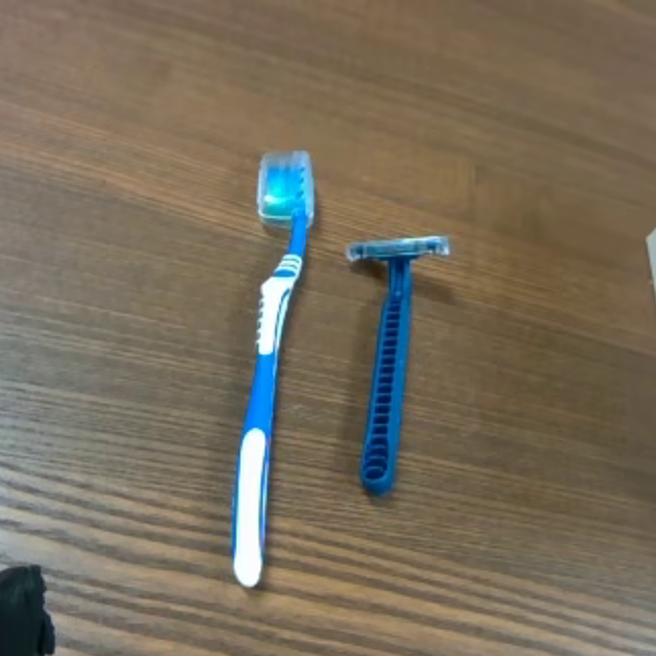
Where does the blue-and-white toothbrush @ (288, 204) sit relative to the end effector, in its frame, along all three axes?
1) 3.4 centimetres to the left, 1.1 centimetres up, 21.3 centimetres forward 2) 3.4 centimetres to the right, 1.1 centimetres up, 21.3 centimetres forward
1
I need to line up with the blue disposable razor @ (396, 251). How far sideways? Use cm.
1.2 centimetres to the right
Would the blue disposable razor @ (396, 251) remain out ahead of the end effector after it moves 30 centimetres forward?
1) No 2) Yes
1
